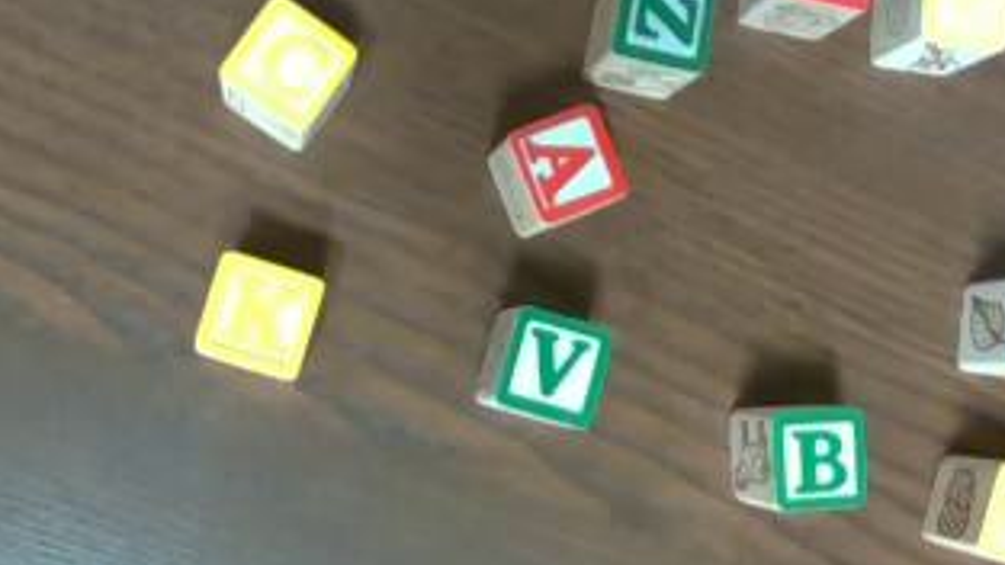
(1) Grasp planning: width of the wooden cube seen at (557, 168) in centimetres?
Solution: 3.7 centimeters
